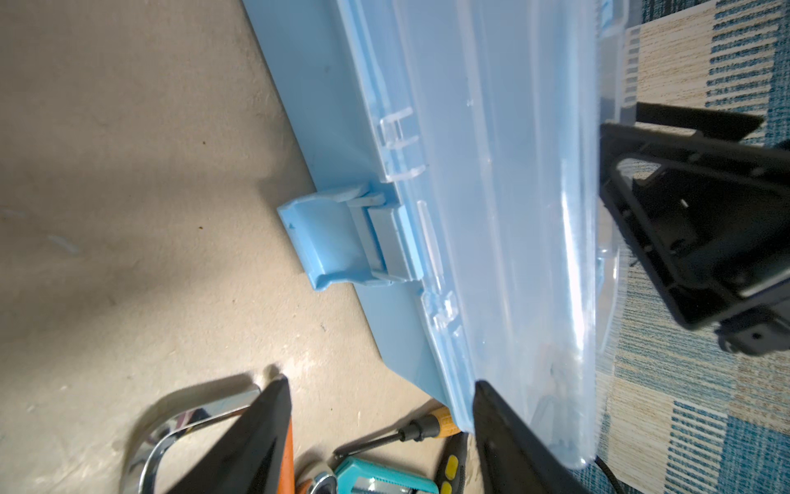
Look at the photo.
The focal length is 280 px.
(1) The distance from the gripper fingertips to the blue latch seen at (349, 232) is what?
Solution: 6.3 cm
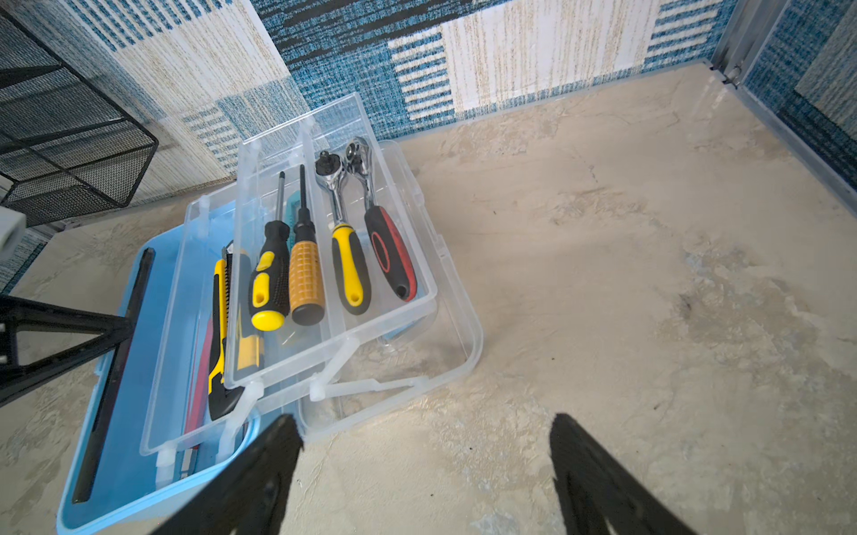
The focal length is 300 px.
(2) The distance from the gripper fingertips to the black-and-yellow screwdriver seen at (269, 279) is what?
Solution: 14.5 cm
